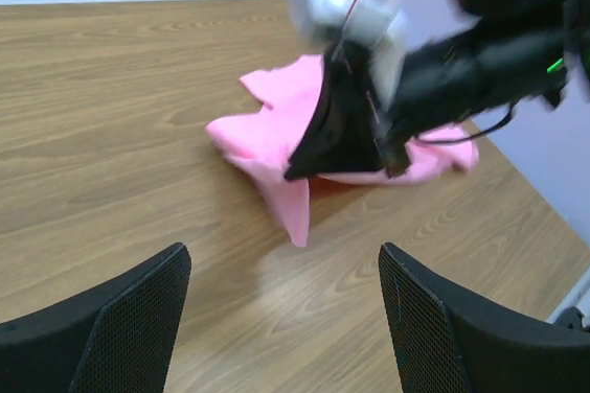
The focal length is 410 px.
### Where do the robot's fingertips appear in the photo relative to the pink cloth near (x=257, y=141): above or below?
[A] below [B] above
A

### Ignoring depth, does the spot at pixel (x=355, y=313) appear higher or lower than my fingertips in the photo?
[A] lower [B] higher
A

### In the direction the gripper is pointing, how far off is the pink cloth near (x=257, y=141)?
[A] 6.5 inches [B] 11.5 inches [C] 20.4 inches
B

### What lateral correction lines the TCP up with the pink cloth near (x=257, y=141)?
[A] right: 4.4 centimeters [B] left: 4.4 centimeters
B

